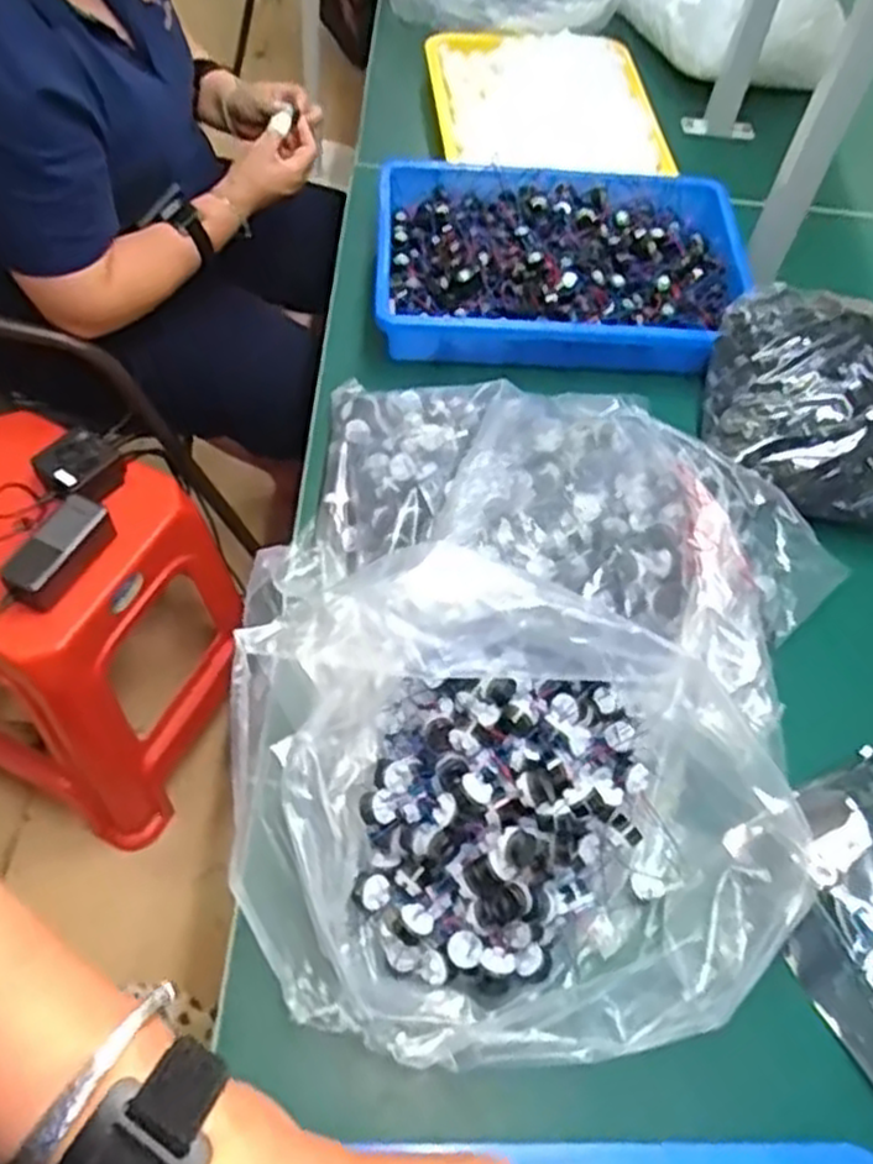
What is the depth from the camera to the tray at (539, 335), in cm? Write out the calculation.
Edges: (375, 260), (752, 279)
Physical size parallel to the image plane ≈ 38.4 cm
Size in the image = √((752 − 375)² + (279 − 260)²) = 377 px
Focal length ≈ 880 px
Depth = focal length × physical size / size in the image = 880 × 38.4 / 377 = 89.6 cm
